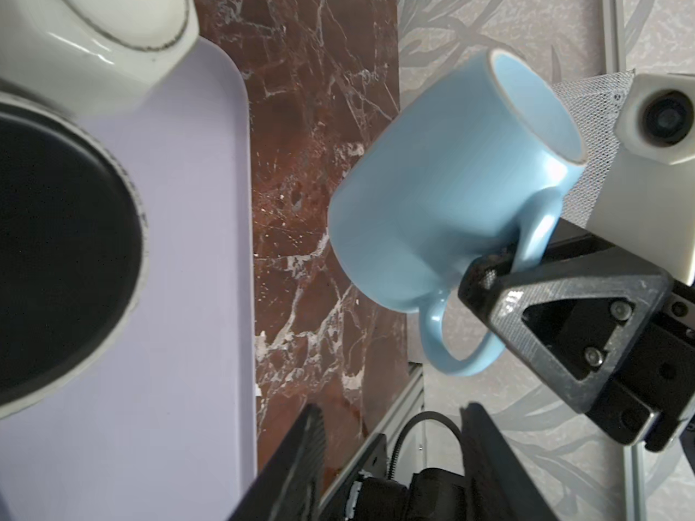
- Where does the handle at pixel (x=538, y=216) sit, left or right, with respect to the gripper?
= right
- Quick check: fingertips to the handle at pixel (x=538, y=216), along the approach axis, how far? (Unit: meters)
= 0.051
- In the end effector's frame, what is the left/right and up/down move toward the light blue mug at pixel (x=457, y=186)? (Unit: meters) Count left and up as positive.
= [-0.024, 0.039]
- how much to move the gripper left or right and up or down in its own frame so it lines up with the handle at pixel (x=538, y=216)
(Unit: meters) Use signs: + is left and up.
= [-0.052, 0.030]
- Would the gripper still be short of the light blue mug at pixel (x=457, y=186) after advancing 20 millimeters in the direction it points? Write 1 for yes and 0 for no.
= 1
